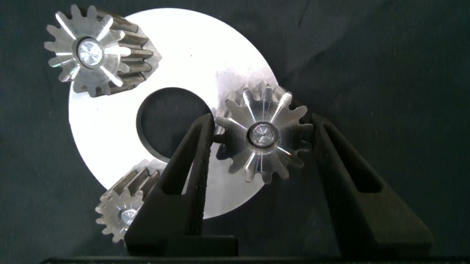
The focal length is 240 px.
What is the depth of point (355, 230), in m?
0.07
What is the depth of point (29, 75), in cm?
15.1
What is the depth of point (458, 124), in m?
0.15
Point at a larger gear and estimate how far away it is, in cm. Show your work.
Position in the image: (262, 139)
Endpoints: (260, 84), (268, 182)
Span in the image = sqrt((268 - 260)**2 + (182 - 84)**2) = 98 px
Actual span ~ 4.8 cm
Depth = focal length * actual span / span in the image = 240 * 4.8 / 98 = 11.8 cm
